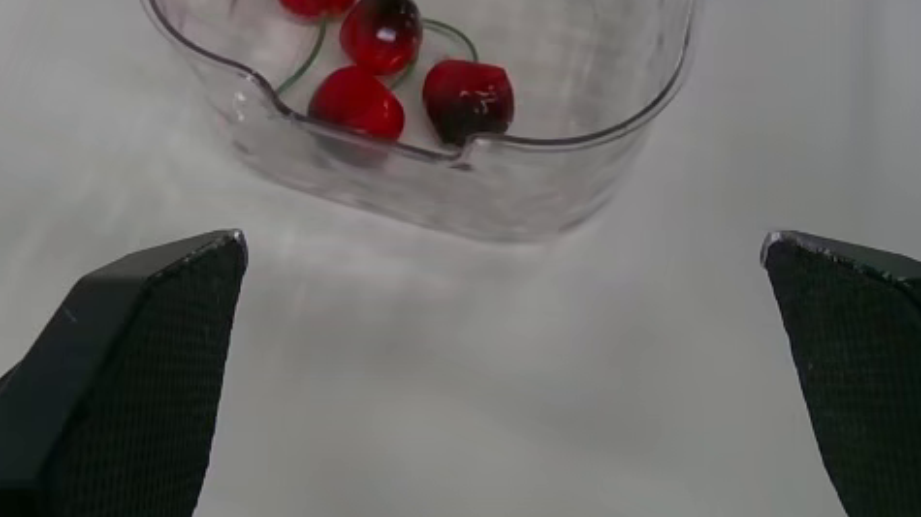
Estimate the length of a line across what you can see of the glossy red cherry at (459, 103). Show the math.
Real span ~ 2.9 cm
Edge pixels: (423, 103), (512, 103)
Apparent span = 512 - 423 = 89 px
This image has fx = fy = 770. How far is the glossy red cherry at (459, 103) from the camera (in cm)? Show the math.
Depth = focal length * real span / apparent span = 770 * 2.9 / 89 = 25.1 cm
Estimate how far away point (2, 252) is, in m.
0.241
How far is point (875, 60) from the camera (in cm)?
28.8
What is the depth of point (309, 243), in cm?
24.7
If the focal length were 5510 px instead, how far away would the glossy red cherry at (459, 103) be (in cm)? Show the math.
Depth = focal length * real span / apparent span = 5510 * 2.9 / 89 = 179.5 cm
